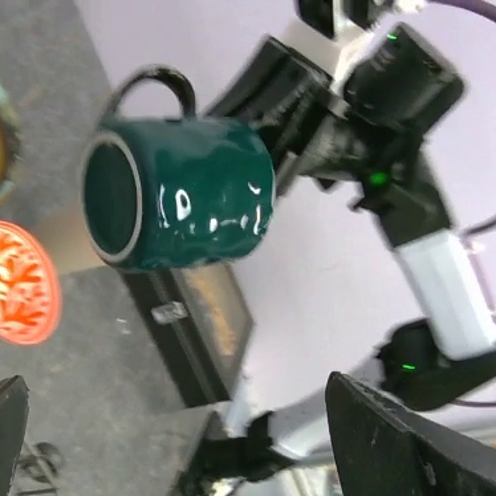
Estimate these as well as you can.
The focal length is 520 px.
### Tell me the distance from the camera to the dark green mug. Answer in millimeters. Number only.
263

### What's the actual width across the dark green mug, in millimeters? Number only.
107

